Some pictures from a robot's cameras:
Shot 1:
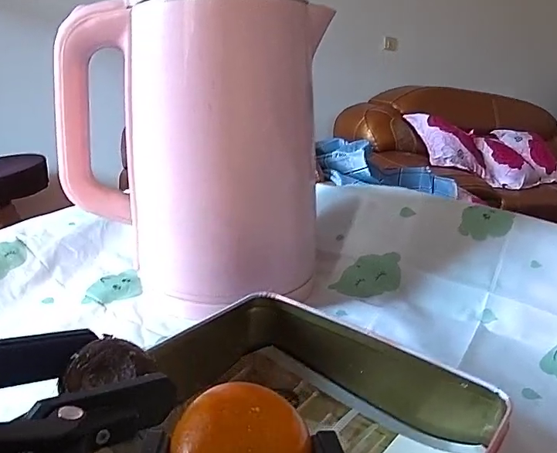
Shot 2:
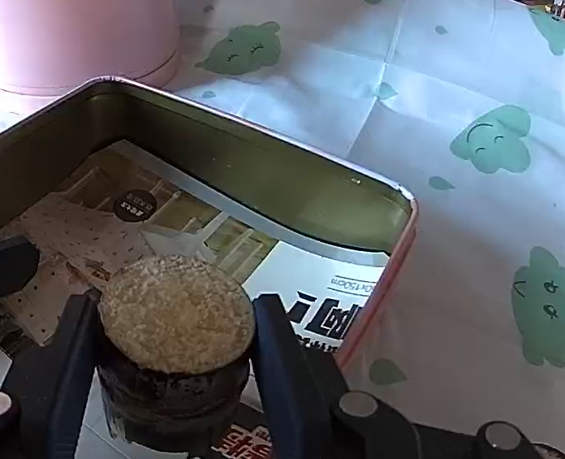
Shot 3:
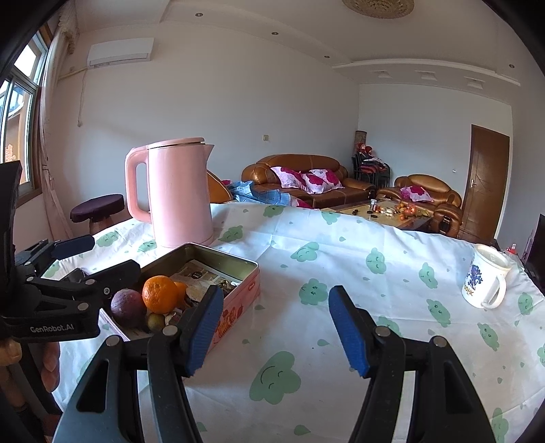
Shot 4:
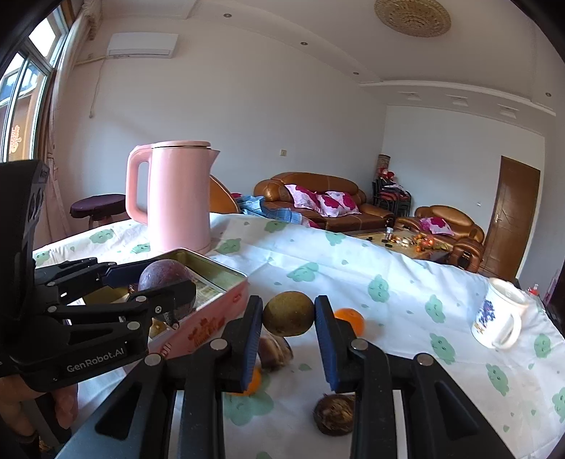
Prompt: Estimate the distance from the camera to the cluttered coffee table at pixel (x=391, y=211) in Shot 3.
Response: Around 1.85 metres.

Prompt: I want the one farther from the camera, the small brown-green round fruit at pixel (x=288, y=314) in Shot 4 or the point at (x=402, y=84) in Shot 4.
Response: The point at (x=402, y=84) in Shot 4 is further away.

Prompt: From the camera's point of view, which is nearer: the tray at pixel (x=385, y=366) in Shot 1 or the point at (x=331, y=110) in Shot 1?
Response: The tray at pixel (x=385, y=366) in Shot 1 is closest.

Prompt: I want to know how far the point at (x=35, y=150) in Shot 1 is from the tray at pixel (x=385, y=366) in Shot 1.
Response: It's about 2.30 metres.

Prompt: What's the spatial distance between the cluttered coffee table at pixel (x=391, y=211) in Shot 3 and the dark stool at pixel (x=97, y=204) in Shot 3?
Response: I'd say 2.88 metres.

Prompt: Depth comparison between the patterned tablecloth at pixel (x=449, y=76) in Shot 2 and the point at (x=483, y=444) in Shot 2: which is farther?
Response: That's the patterned tablecloth at pixel (x=449, y=76) in Shot 2.

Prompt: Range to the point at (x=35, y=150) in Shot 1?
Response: I'd estimate 2.10 metres.

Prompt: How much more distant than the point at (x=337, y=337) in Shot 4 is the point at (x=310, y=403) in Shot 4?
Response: 0.08 metres behind.

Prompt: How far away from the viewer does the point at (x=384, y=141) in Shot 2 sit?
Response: I'd estimate 0.27 metres.

